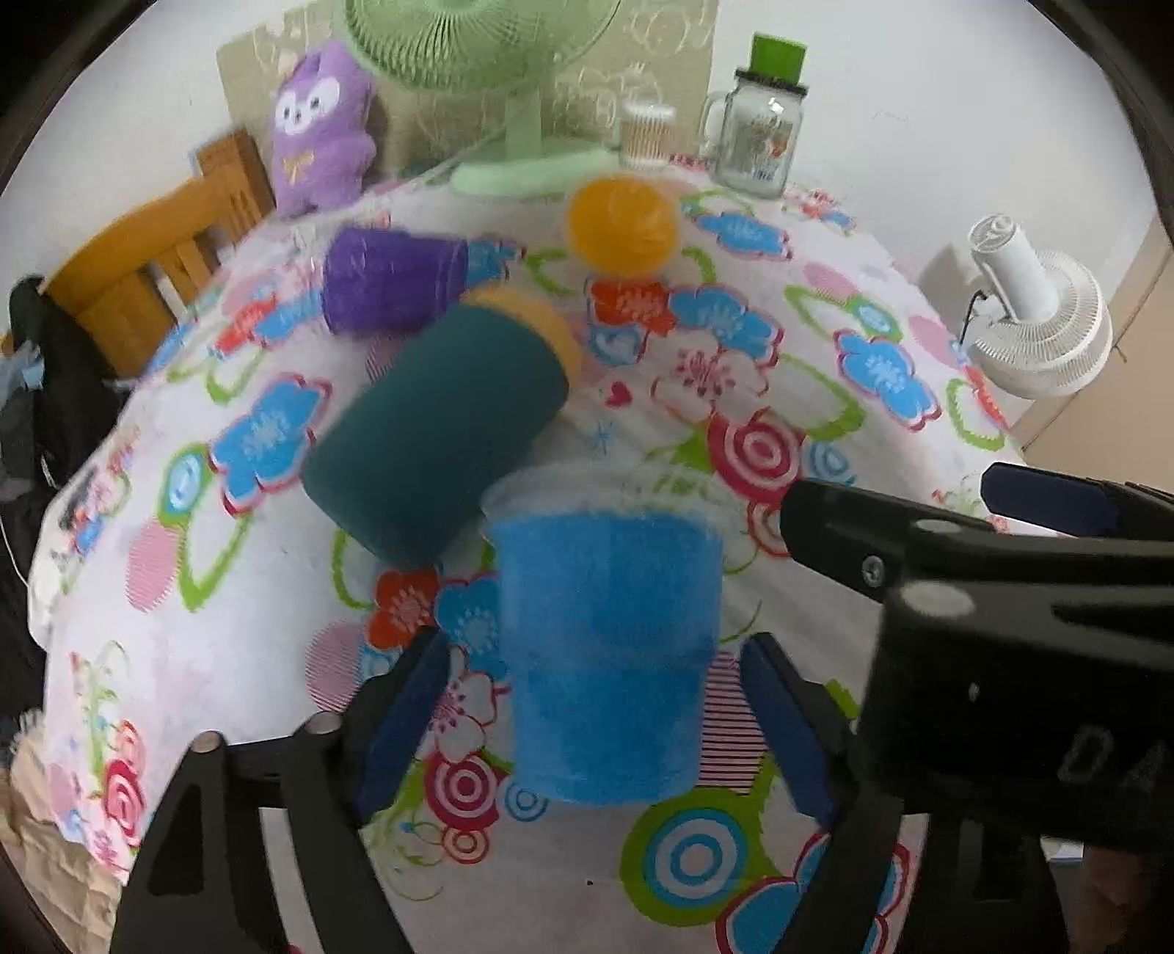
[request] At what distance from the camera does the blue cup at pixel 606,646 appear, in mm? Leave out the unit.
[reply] 98
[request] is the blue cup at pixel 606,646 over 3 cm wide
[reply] yep
